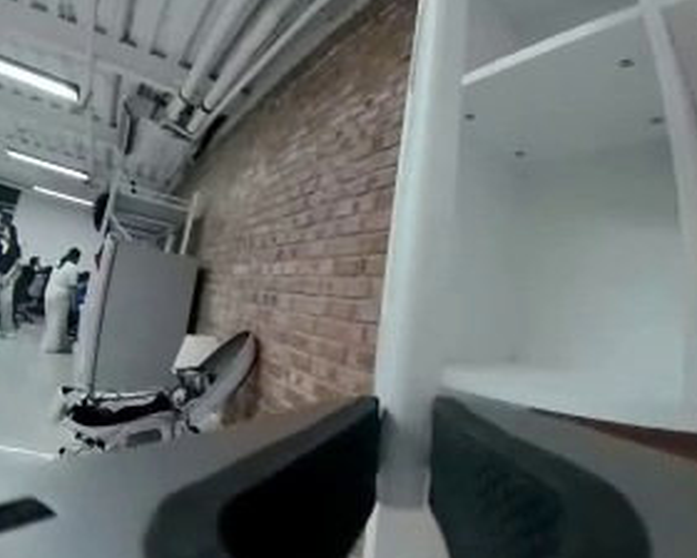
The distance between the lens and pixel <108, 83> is 2.75 m.
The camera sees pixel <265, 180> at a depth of 1.77 m.
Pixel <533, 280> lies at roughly 0.51 m from the camera.
